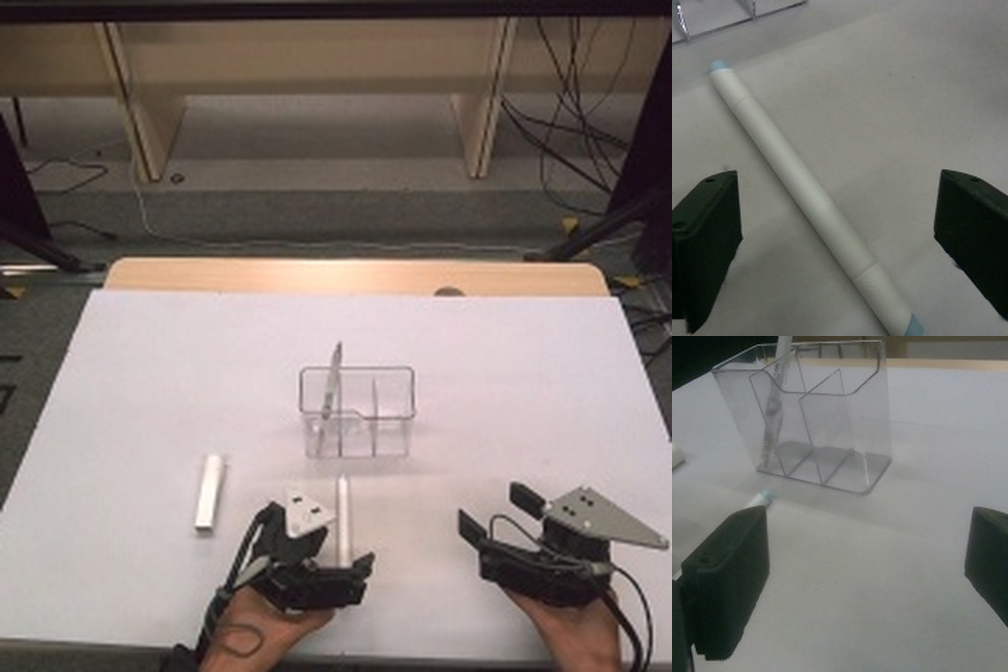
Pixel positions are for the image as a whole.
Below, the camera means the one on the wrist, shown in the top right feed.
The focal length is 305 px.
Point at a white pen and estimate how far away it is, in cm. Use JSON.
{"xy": [809, 196], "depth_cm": 12.6}
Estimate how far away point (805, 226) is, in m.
0.13
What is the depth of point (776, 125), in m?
0.15
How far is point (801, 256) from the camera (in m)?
0.12
